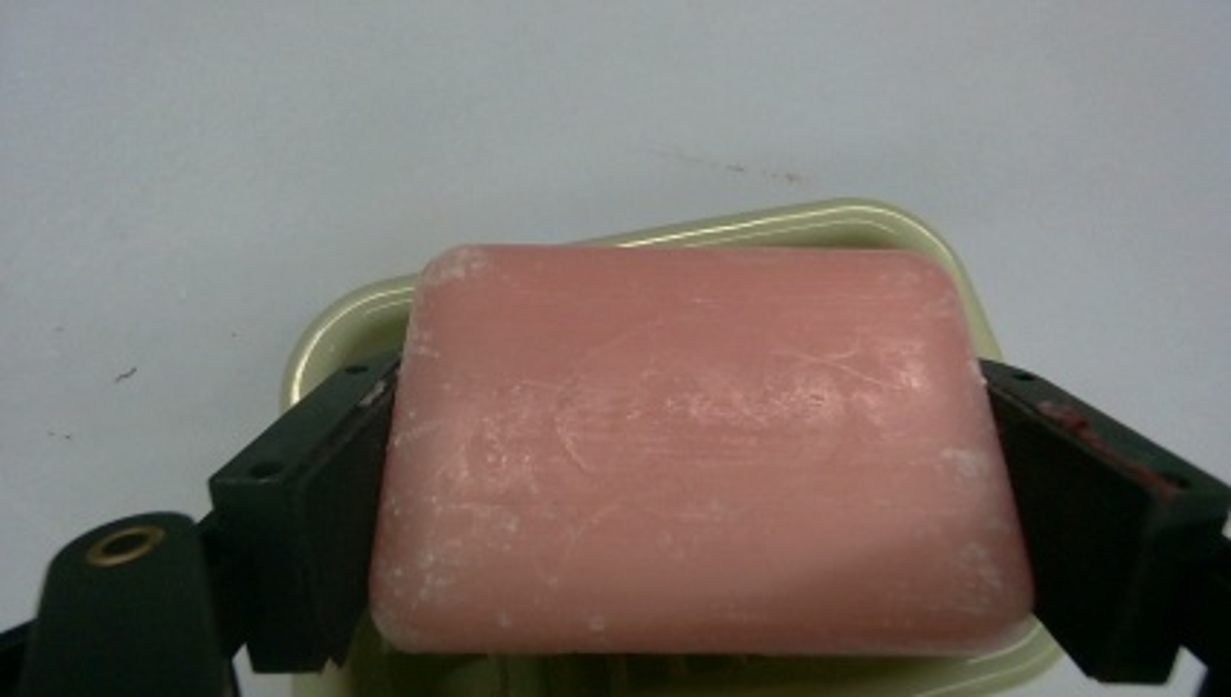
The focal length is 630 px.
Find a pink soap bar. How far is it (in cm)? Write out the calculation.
Position in the image: (695, 471)
Edges: (701, 251), (701, 651)
Size in pixels = 651 - 251 = 400 px
Physical size ≈ 4.7 cm
Distance from the camera = focal length × physical size / size in pixels = 630 × 4.7 / 400 = 7.4 cm
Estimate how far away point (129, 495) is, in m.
0.129
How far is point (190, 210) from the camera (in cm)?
15.1
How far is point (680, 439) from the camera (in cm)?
7.1
